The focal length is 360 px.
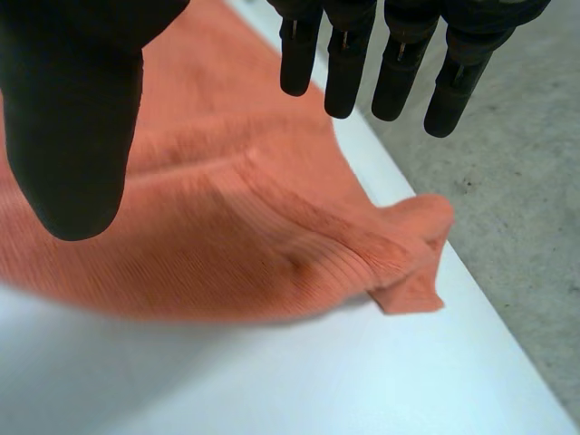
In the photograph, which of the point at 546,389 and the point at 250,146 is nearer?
the point at 250,146

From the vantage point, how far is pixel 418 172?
613 mm

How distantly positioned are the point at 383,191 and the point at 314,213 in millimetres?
293

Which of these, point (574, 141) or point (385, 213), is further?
point (574, 141)

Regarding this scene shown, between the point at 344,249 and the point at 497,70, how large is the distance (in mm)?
443

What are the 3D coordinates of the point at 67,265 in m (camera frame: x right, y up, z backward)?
(-0.104, -0.024, -0.169)

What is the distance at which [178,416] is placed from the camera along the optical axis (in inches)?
6.45

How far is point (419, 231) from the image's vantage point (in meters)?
0.323

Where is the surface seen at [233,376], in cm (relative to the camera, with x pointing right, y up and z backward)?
(-2.9, -8.7, -19.2)

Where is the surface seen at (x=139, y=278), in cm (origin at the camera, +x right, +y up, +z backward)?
(-7.7, -3.4, -18.6)

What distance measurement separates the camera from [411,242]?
26.9 cm

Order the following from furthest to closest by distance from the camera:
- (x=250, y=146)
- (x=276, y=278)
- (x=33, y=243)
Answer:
(x=250, y=146) → (x=276, y=278) → (x=33, y=243)

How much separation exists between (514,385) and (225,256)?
419mm

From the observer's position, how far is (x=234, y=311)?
205 millimetres

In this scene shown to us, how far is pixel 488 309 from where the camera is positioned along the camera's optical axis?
0.526 meters

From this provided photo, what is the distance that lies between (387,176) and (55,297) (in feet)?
1.684

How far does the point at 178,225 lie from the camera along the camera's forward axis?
22.0 centimetres

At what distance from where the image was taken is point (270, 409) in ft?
0.640

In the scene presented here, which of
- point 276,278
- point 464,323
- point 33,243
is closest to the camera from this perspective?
point 33,243

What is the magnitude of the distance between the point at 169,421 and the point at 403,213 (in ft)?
0.862

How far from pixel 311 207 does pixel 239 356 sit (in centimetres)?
12.6

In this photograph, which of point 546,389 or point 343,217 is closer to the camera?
point 343,217

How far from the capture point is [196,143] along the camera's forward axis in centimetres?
26.7
